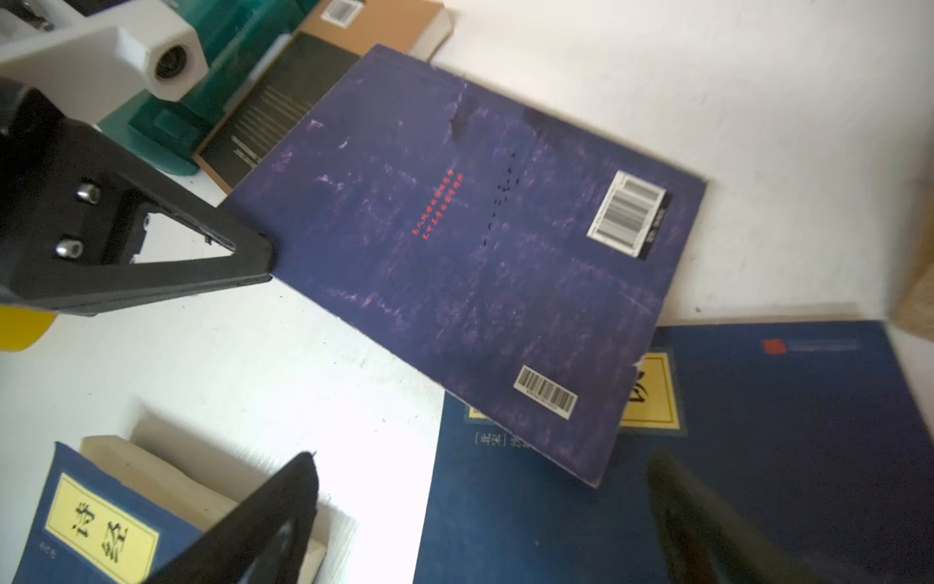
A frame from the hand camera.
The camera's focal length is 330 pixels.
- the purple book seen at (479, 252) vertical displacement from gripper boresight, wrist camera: 30 mm up
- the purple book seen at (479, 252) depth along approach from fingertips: 88 mm
